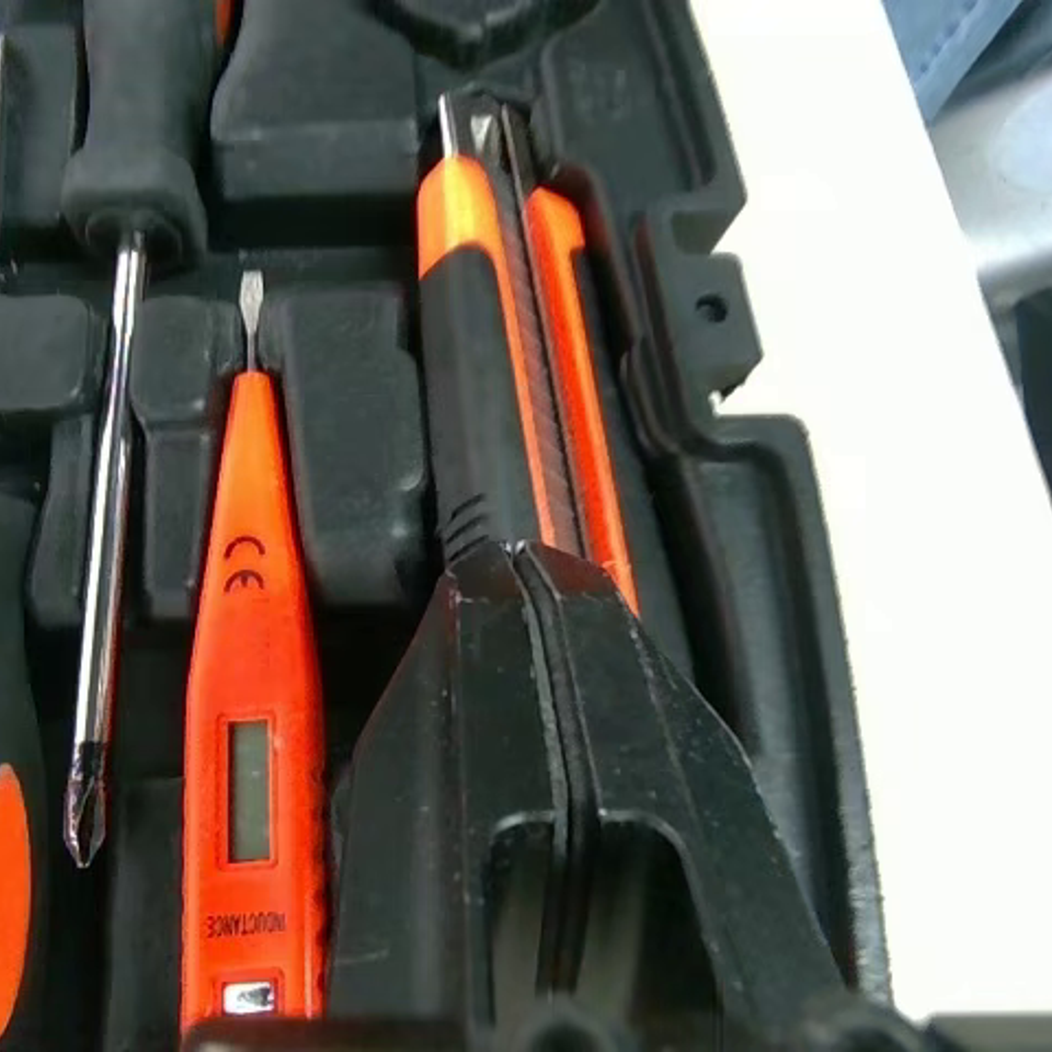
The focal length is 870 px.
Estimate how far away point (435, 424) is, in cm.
12.3
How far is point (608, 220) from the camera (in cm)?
13.8
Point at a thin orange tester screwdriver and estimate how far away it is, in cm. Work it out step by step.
Pixel: (253, 820)
Endpoints: (193, 650), (314, 652)
Span in the image = sqrt((314 - 193)**2 + (652 - 650)**2) = 121 px
Real span ~ 1.5 cm
Depth = focal length * real span / span in the image = 870 * 1.5 / 121 = 10.8 cm
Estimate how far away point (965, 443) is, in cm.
15.4
